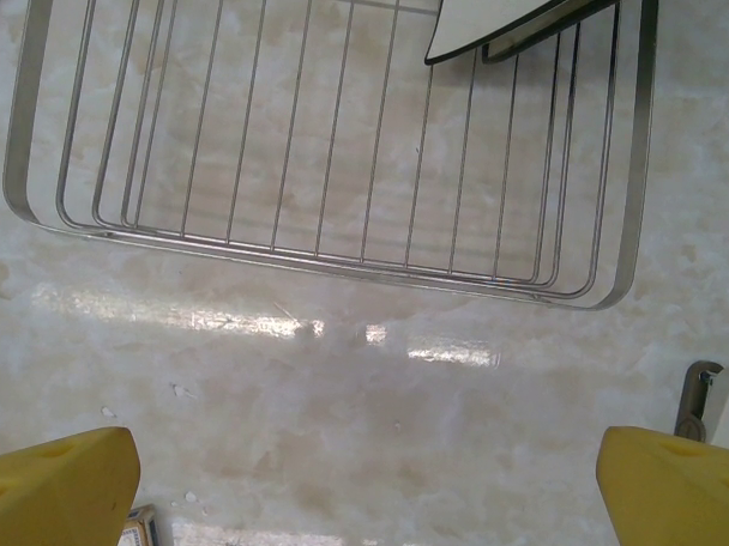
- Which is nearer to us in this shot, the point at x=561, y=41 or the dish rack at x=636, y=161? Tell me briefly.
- the dish rack at x=636, y=161
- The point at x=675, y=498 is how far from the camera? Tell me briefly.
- It's 72 millimetres away.
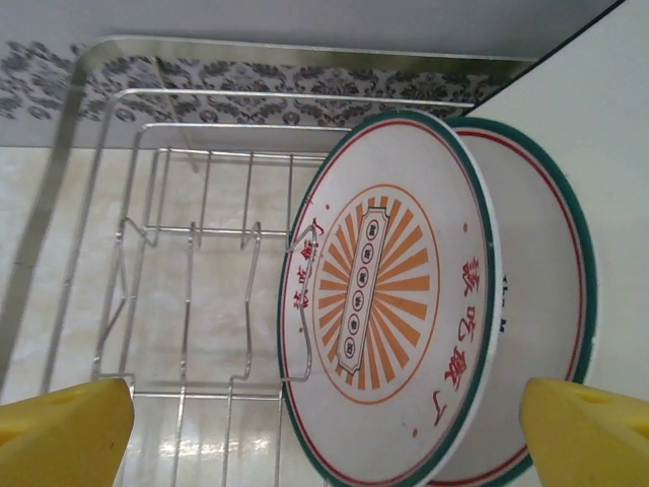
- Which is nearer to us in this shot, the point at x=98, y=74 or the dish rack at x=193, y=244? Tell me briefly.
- the point at x=98, y=74
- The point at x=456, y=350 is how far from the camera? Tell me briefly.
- It's 143 millimetres away.
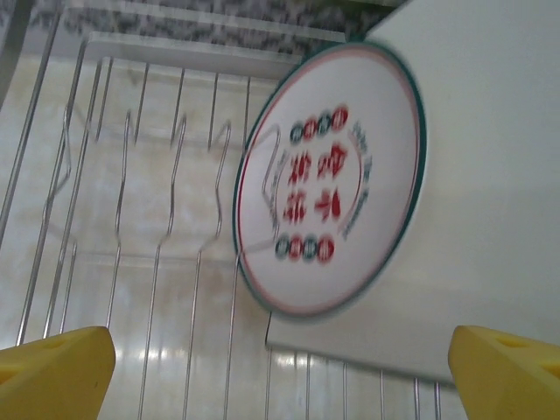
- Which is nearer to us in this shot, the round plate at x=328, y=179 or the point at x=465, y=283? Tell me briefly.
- the point at x=465, y=283
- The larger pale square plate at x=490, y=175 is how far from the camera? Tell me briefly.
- It's 149 millimetres away.
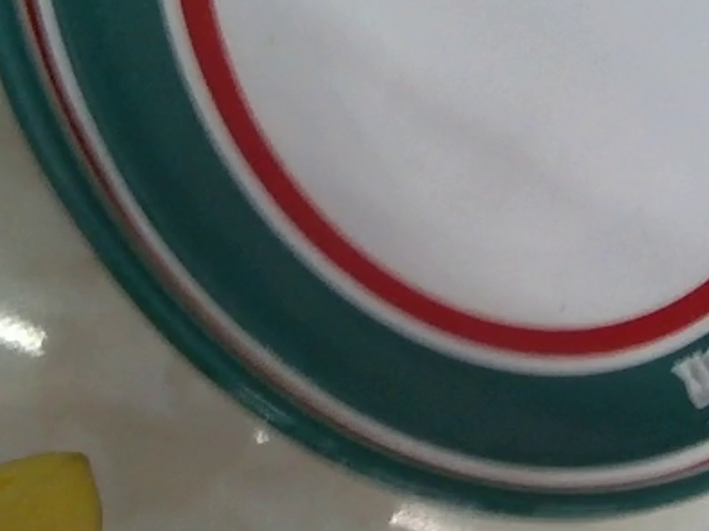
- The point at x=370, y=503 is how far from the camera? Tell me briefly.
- It's 136 millimetres away.
